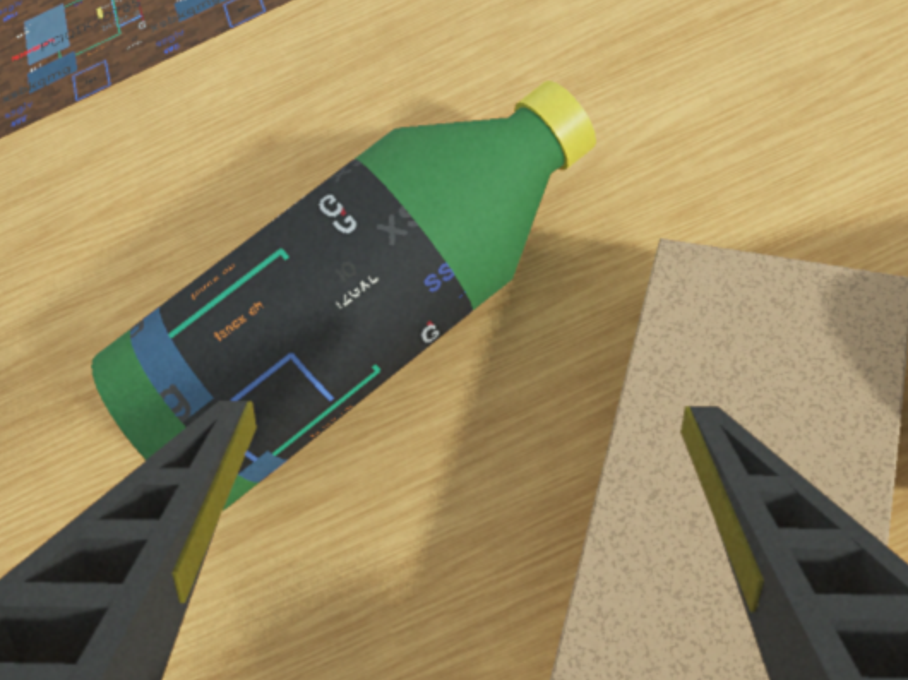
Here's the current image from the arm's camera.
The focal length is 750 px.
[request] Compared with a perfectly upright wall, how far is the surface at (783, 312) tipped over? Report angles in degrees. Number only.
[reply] 90
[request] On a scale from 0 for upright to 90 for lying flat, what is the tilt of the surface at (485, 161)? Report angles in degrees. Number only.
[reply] 52
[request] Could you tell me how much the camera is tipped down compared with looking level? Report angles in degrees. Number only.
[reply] 63
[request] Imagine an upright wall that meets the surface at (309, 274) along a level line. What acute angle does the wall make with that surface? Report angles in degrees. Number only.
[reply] 73
